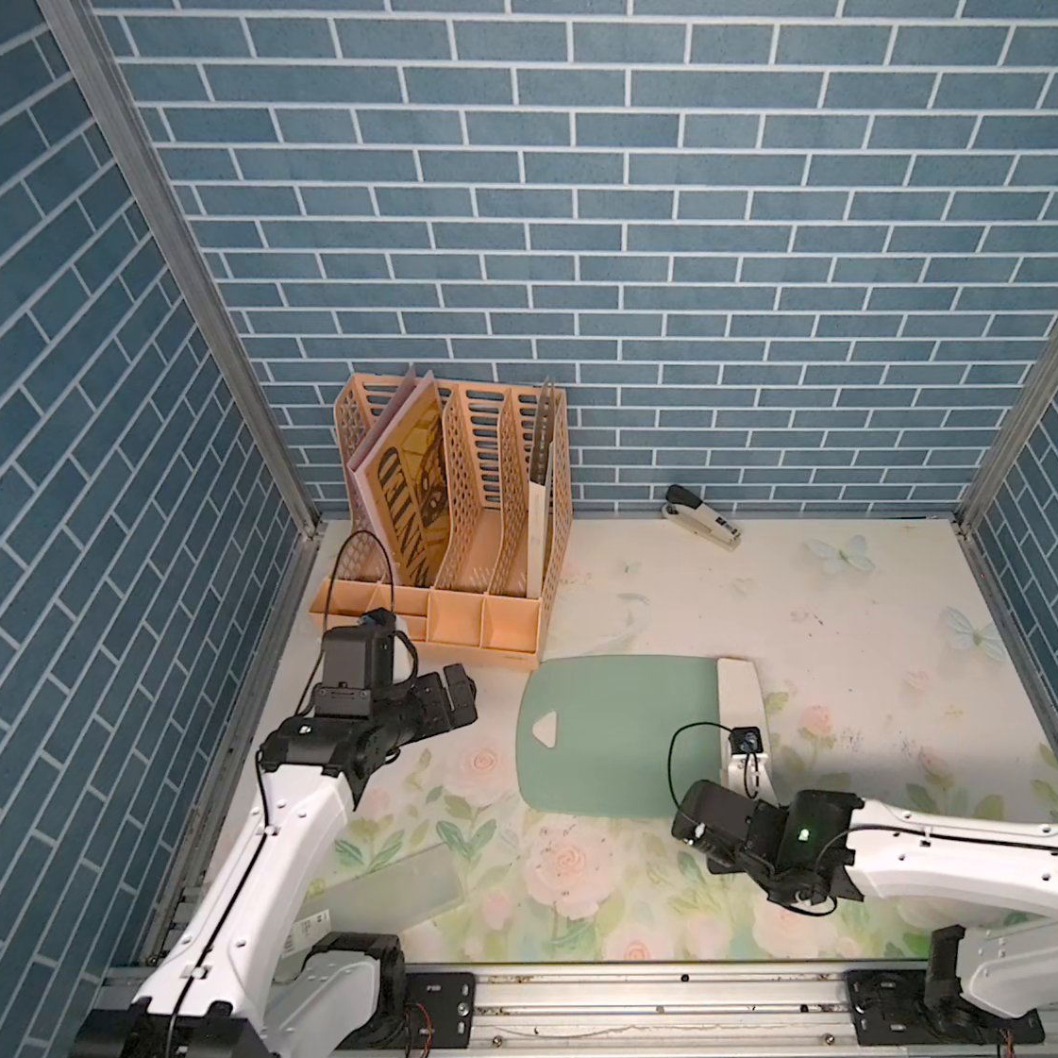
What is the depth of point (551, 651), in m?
1.05
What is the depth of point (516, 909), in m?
0.82
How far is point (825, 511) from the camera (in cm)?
127.7
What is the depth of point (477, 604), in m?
1.00
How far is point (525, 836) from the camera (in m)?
0.88
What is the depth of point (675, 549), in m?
1.19
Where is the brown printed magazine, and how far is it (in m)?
(400, 471), 0.954 m
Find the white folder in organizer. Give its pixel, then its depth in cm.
(536, 489), 85.2 cm
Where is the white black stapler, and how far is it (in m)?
(681, 506), 1.197 m
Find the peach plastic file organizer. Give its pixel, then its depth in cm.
(477, 603), 99.8 cm
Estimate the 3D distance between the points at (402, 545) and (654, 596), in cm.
40.0
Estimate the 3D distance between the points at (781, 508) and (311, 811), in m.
0.97
